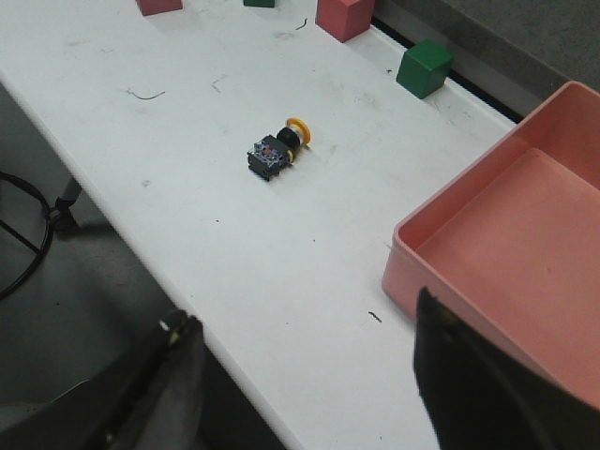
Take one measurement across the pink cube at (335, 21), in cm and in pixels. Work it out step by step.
Physical span ≈ 8.0 cm
Endpoints: (316, 21), (370, 21)
Apparent span = 370 - 316 = 54 px
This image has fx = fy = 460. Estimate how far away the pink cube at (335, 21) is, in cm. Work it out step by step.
Depth = focal length * physical span / apparent span = 460 * 8.0 / 54 = 68.1 cm
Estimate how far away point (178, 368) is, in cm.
9.8
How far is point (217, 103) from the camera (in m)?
0.594
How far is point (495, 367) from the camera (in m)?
0.080
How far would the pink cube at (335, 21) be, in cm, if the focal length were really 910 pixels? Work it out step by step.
Depth = focal length * physical span / apparent span = 910 * 8.0 / 54 = 134.8 cm
